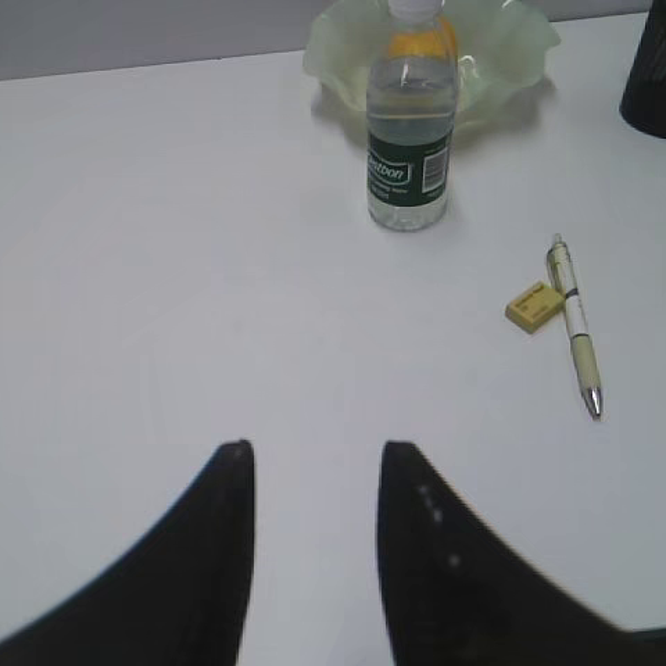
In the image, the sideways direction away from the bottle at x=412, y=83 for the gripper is left.
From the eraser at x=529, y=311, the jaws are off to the left as seen in the photo.
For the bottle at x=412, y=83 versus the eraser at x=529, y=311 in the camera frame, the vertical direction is up.
